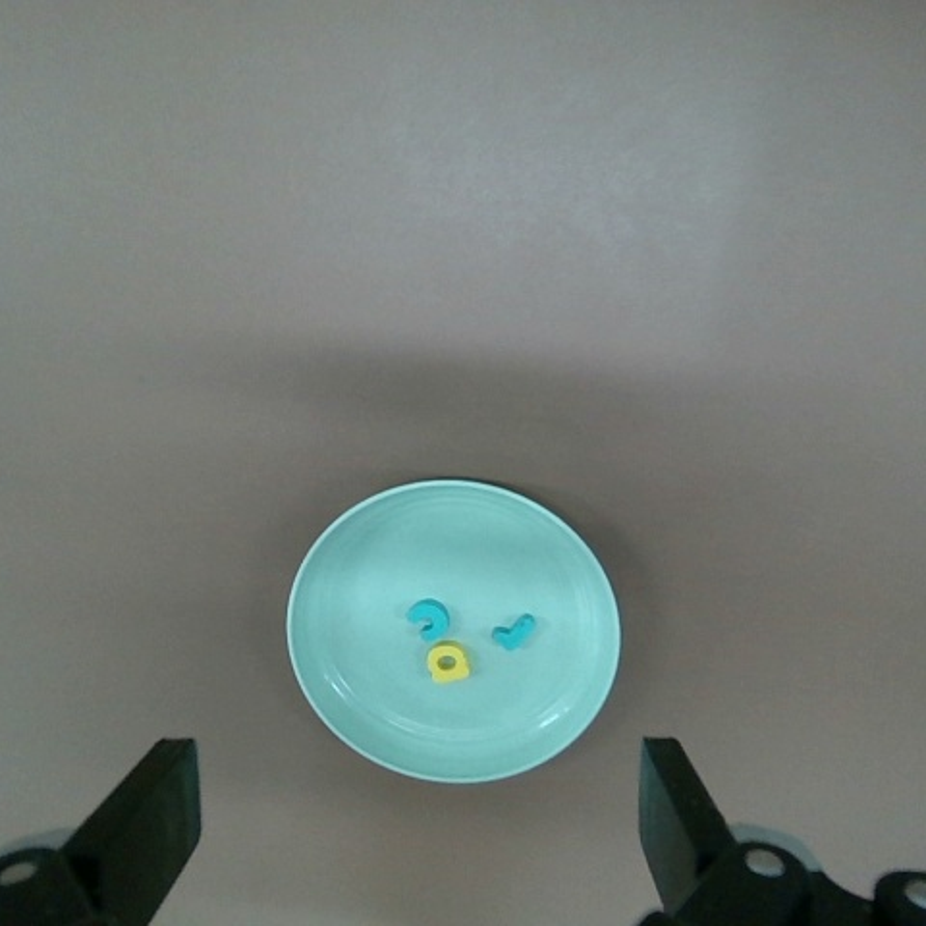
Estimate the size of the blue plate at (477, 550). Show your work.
Real span ≈ 19.4 cm
Edge pixels: (288, 631), (618, 631)
Apparent span = 618 - 288 = 330 px
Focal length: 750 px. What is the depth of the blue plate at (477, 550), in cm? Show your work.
Distance = focal length * real span / apparent span = 750 * 19.4 / 330 = 44.1 cm
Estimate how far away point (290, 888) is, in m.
0.523
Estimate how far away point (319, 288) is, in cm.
41.3
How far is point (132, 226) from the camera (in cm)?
41.0
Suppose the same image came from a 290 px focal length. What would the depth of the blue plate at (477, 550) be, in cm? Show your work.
Distance = focal length * real span / apparent span = 290 * 19.4 / 330 = 17.0 cm
